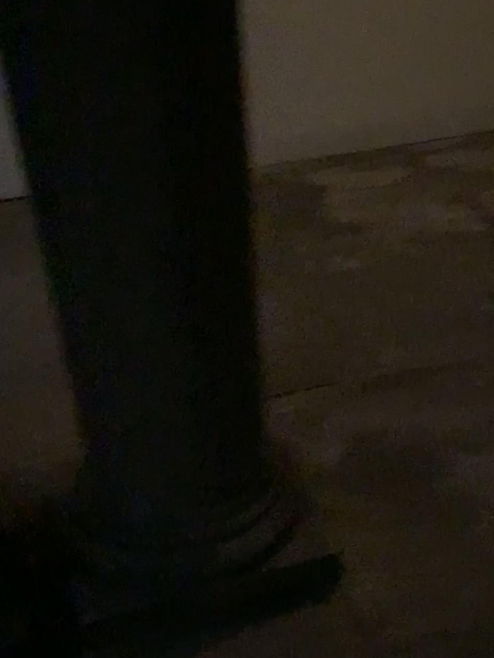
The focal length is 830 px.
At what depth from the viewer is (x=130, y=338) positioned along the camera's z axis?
1581 mm

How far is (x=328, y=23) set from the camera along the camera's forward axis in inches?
168

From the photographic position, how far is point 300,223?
150 inches

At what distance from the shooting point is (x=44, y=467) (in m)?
2.27

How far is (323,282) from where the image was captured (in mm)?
3252

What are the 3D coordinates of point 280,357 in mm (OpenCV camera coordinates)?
(111, 95, 2755)

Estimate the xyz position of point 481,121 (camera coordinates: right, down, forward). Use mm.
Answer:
(1336, -1183, 4755)

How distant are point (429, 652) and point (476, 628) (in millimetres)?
124

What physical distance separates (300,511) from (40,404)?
3.14 ft

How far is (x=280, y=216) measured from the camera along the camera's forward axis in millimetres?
3883

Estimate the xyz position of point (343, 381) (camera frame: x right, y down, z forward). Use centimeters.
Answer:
(31, 17, 263)

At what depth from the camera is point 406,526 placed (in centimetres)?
204

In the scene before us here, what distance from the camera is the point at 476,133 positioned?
4745mm

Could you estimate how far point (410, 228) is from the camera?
373 cm
